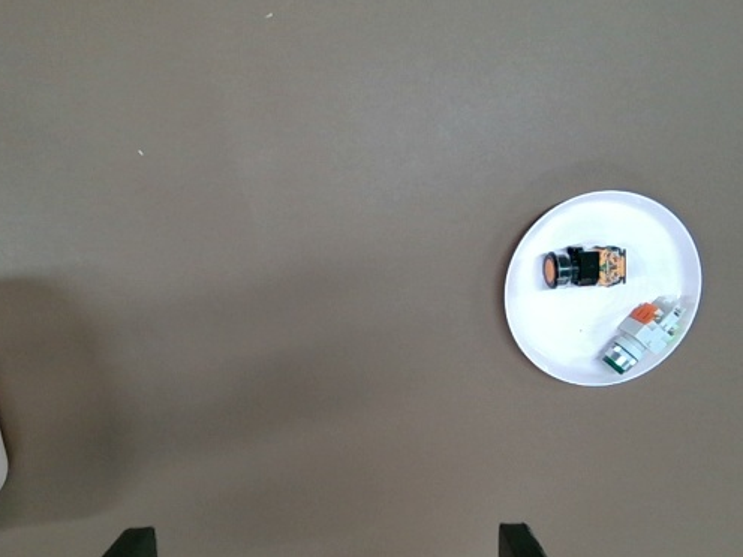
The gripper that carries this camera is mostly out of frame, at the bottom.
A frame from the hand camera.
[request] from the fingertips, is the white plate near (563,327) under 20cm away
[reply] Nope.
